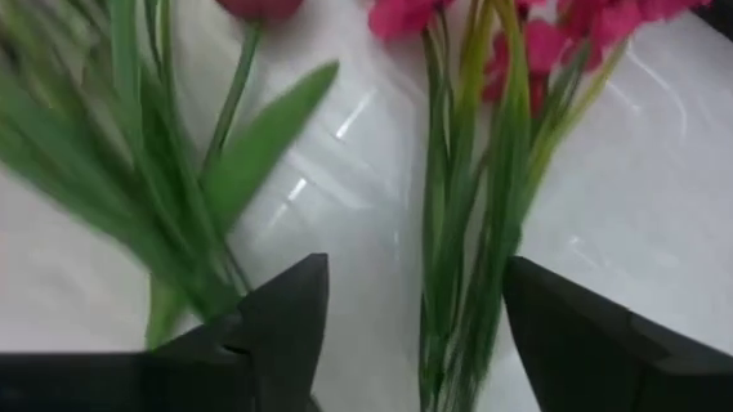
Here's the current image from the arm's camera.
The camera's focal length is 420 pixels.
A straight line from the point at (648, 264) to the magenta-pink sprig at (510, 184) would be 0.076 m long.
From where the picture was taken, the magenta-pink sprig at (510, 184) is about 0.119 m away.
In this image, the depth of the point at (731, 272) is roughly 0.151 m.
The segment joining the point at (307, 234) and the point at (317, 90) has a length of 0.051 m.
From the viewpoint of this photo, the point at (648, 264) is 0.151 m away.
